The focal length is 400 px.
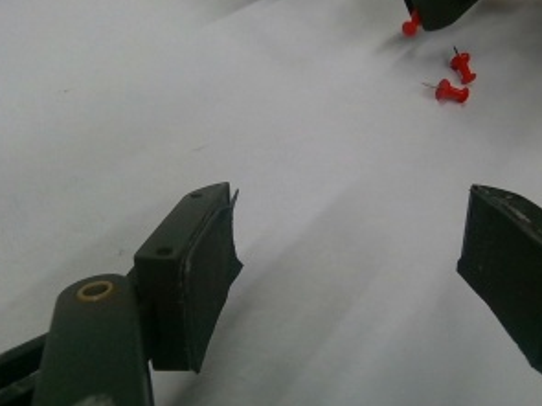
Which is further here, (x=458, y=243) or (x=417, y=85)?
(x=417, y=85)

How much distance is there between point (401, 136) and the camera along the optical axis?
164 mm

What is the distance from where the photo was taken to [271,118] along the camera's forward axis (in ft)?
0.522

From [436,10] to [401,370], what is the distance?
0.486ft

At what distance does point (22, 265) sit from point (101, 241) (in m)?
0.021

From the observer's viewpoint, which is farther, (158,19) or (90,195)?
(158,19)

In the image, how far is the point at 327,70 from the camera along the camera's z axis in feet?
0.582

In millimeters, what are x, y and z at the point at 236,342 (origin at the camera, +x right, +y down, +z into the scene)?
(-10, 40, 116)

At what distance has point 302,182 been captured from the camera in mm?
146

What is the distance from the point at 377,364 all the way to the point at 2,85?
0.516ft

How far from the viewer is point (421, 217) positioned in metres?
0.146

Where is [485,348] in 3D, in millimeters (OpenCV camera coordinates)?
(71, 48, 124)

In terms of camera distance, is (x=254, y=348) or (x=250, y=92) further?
(x=250, y=92)

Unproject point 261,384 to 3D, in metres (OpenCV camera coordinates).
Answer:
(-0.002, 0.051, 0.111)

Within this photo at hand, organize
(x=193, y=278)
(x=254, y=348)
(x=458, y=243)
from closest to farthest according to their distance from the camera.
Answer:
(x=193, y=278) < (x=254, y=348) < (x=458, y=243)

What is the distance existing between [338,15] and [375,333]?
6.10 inches

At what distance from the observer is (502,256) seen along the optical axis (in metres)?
0.079

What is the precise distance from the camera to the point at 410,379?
11.6cm

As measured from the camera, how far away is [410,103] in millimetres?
175

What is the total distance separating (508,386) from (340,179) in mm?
89

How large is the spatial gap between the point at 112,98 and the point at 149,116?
15 mm

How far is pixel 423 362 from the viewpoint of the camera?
0.119 m

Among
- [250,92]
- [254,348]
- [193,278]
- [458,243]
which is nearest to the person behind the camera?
[193,278]
